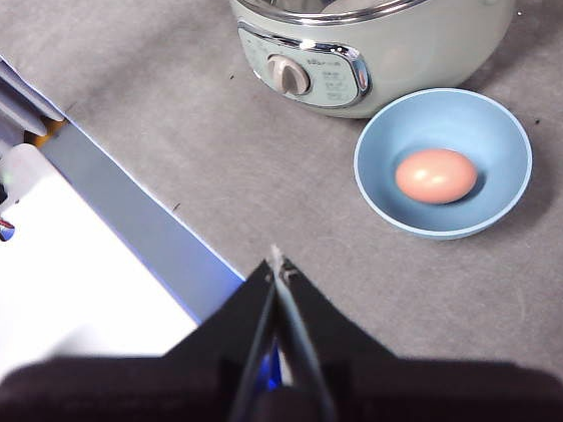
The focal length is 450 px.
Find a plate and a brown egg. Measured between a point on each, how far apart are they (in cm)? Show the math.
Plate: at (390, 138), depth ≈ 37.5 cm
Brown egg: at (437, 176), depth ≈ 34.1 cm
Difference in the image plane ≈ 4.2 cm
Depth difference = 37.5 - 34.1 = 3.4 cm
Straight-line distance = √(difference in the image plane² + depth difference²) = √(4.2² + 3.4²) = 5.4 cm
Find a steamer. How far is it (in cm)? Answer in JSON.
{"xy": [370, 48], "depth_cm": 32.2}
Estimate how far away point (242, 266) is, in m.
0.40
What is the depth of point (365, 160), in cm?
36.3
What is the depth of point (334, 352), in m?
0.08
